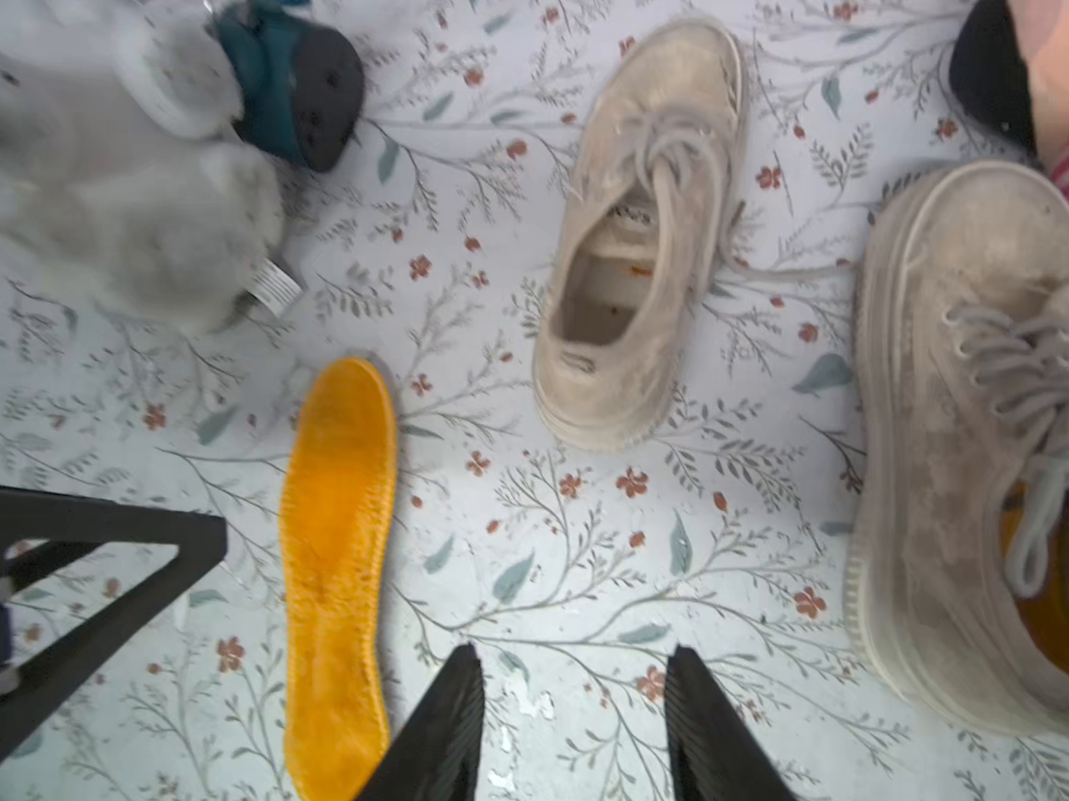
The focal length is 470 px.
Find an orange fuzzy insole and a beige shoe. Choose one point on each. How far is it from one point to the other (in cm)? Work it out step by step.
Orange fuzzy insole: pixel (344, 457), depth ≈ 28.5 cm
Beige shoe: pixel (986, 590), depth ≈ 16.8 cm
Difference across the image ≈ 29.0 cm
Depth difference = 28.5 − 16.8 = 11.7 cm
Total distance = √(difference across the image² + depth difference²) = √(29.0² + 11.7²) = 31.3 cm
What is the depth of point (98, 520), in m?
0.126
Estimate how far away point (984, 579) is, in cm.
16.9
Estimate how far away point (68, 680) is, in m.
0.115
